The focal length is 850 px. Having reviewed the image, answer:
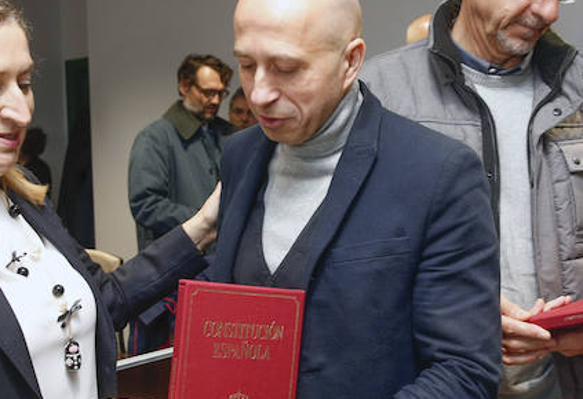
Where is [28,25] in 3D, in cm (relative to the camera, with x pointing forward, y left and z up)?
(139, 42, 27)

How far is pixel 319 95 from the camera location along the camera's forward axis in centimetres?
115

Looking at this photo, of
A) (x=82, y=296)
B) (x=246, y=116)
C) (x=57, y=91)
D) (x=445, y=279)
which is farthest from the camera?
(x=57, y=91)

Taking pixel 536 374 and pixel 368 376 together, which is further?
pixel 536 374

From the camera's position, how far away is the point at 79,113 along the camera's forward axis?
7.59m

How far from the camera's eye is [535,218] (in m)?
1.48

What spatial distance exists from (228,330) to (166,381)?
4.42 ft

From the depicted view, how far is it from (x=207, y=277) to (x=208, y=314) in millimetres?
264

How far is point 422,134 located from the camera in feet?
4.08

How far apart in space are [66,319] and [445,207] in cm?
61

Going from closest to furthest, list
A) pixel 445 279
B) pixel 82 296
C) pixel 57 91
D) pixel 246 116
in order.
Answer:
pixel 445 279 < pixel 82 296 < pixel 246 116 < pixel 57 91

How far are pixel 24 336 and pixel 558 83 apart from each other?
995 millimetres

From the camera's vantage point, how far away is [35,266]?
1333 mm

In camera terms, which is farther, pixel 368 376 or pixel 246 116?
pixel 246 116

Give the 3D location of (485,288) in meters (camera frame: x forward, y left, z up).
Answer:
(1.17, -0.27, -0.12)

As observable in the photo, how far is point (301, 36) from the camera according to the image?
3.66 feet

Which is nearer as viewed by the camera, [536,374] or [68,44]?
[536,374]

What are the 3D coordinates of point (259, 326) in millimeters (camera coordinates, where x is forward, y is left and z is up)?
(1121, 42, -169)

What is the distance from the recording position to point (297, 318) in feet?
3.72

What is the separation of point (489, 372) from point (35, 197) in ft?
2.65

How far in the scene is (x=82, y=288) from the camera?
4.54 feet

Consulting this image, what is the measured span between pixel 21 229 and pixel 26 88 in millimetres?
222

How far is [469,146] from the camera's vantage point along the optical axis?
4.41 feet
